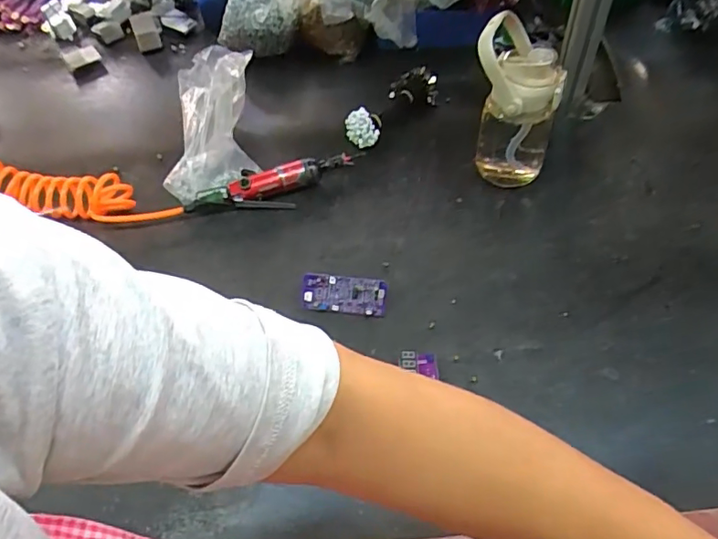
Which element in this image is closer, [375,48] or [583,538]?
[583,538]

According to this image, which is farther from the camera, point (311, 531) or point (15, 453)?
point (311, 531)

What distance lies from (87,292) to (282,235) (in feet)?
1.95

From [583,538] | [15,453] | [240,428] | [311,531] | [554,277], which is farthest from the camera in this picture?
[554,277]

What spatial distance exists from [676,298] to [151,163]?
0.82m

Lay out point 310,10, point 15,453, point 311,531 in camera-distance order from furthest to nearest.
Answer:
point 310,10 → point 311,531 → point 15,453

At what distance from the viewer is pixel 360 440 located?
0.990 ft

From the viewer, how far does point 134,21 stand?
1.07 m

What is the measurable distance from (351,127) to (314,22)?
254 mm

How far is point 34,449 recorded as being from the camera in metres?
0.19

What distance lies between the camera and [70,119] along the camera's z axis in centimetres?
103.1

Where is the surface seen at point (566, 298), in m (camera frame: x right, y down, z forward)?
(0.270, 0.037, 0.695)

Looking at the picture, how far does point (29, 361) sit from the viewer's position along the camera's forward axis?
18.1 centimetres

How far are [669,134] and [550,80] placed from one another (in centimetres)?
34.8

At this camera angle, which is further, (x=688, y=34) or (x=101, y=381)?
(x=688, y=34)

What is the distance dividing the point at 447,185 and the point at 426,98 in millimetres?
197

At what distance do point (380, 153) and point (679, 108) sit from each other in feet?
1.94

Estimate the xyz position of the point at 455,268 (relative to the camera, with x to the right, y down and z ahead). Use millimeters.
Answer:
(132, -2, 733)

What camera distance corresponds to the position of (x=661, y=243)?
740 mm

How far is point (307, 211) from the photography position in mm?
821

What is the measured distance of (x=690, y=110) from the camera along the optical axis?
1.01 meters

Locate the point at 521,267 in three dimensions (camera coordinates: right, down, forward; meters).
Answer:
(0.221, -0.003, 0.730)

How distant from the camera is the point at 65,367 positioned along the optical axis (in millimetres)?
191
